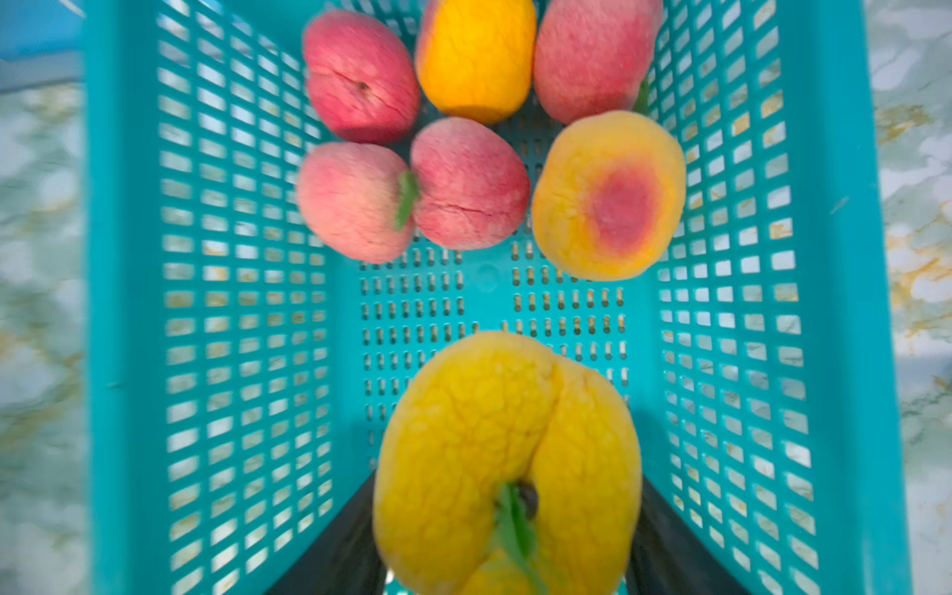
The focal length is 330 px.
What's the forward offset of the teal basket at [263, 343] from the fingertips along the tool axis? 0.072 metres
How far the fingers are from the pink peach at [467, 166]? 0.118 metres
Side of the teal basket with respect to the end effector: left or right? left
